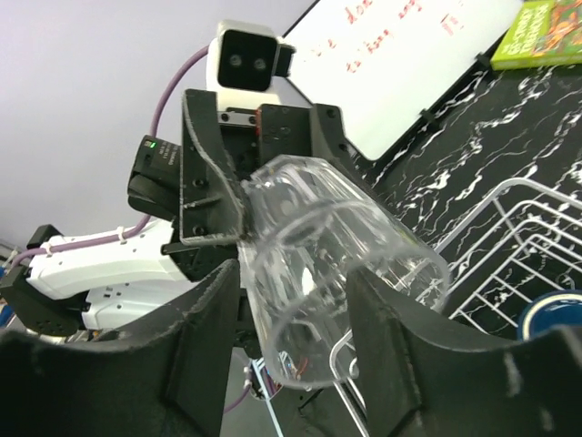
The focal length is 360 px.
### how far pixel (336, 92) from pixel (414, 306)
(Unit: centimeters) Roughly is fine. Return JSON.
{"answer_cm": 64}

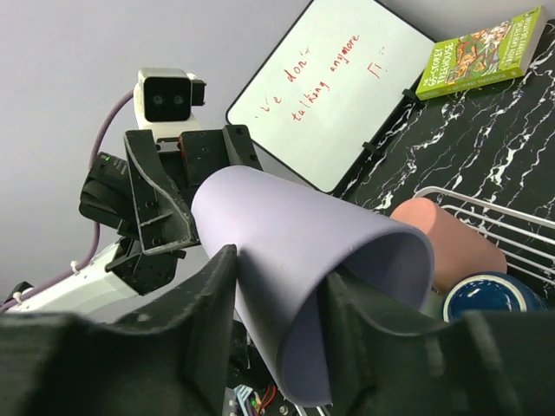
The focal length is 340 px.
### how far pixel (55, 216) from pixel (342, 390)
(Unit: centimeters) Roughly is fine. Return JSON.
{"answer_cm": 78}

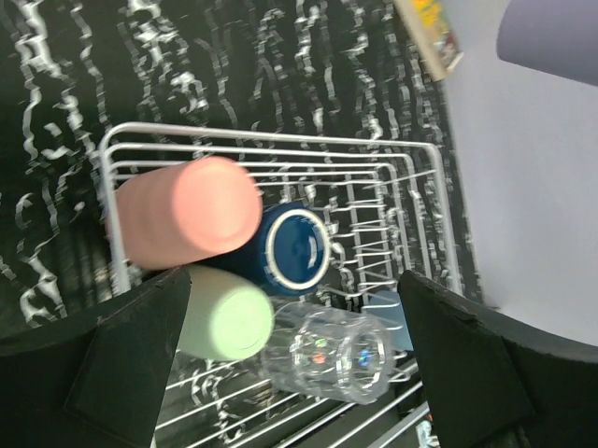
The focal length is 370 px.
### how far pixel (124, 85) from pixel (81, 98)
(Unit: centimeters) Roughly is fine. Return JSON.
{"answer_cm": 4}

